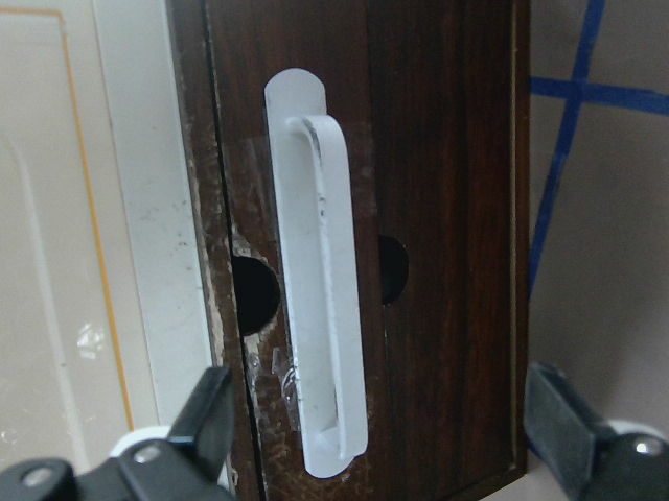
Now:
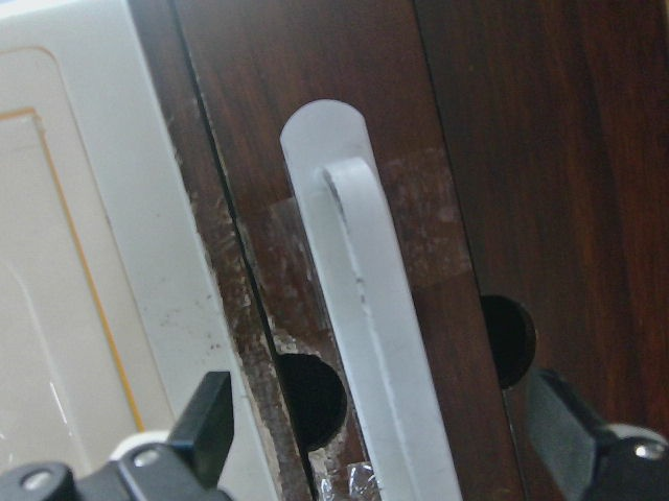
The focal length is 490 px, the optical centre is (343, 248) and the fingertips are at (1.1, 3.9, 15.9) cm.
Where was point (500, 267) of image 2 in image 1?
[394, 216]
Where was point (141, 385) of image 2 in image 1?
[116, 269]
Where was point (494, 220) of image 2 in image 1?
[395, 182]
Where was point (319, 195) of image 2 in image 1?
[287, 138]
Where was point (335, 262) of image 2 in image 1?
[290, 191]
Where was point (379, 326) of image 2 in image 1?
[330, 234]
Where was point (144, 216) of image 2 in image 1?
[143, 127]
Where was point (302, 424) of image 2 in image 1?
[244, 313]
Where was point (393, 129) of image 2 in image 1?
[341, 102]
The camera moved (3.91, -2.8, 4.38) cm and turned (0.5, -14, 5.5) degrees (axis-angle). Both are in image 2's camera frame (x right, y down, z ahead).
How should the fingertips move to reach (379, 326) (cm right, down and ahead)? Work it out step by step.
In image 1: (330, 234)
Lens distortion: small
Corrected for the turn = (330, 234) rotated by (-0.5, 14, -5.5) degrees = (450, 233)
Shift in y = 233 − 326 = -93 px
Pixels from centre = 233 − 248 = -15 px
Depth = (focal length × move down − pixels from centre × move ahead) ÷ shift = (490 × (-2.8) − (-15) × 4.38) ÷ (-93) = (-1372 − (-65.7)) ÷ (-93) = -1306.3 ÷ (-93) = 14.0 cm
Right of the camera = (x − centre x) × depth ÷ focal length = (379 − 343) × 14.0 ÷ 490 = 1.0 cm
Down from the camera = (y − centre y) × depth ÷ focal length = (326 − 248) × 14.0 ÷ 490 = 2.2 cm
Offset = (right, down, depth) − fingertips = (1.0, 2.2, 14.0) − (1.1, 3.9, 15.9) = (-0.1, -1.7, -1.9) cm
Is that point where the fingertips would close? no
